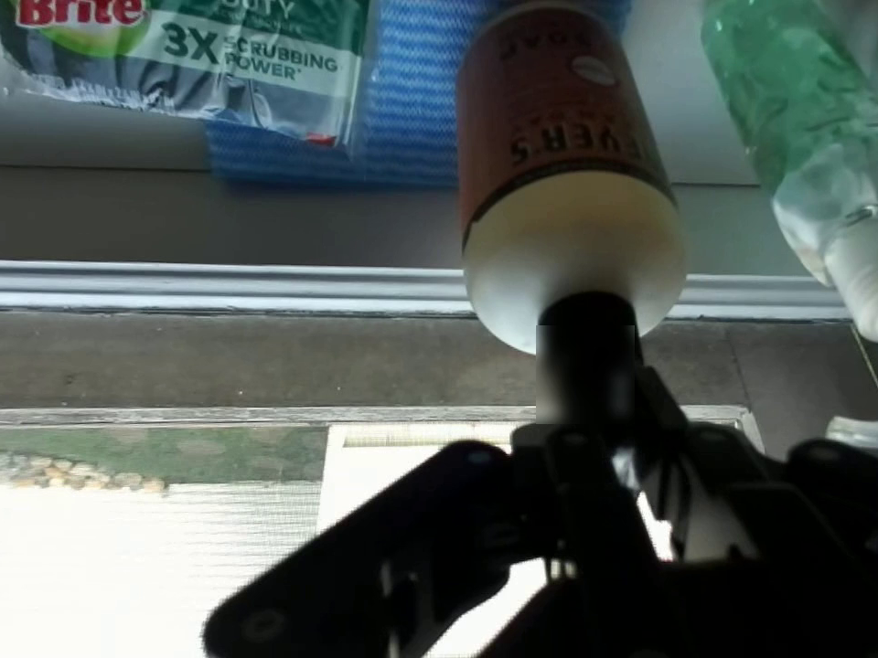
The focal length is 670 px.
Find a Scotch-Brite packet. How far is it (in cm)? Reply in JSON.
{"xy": [251, 62], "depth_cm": 23.4}
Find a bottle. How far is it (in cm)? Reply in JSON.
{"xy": [829, 149], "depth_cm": 19.4}
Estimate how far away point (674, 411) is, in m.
0.140
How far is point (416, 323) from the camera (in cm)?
30.2
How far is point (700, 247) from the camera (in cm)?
30.5
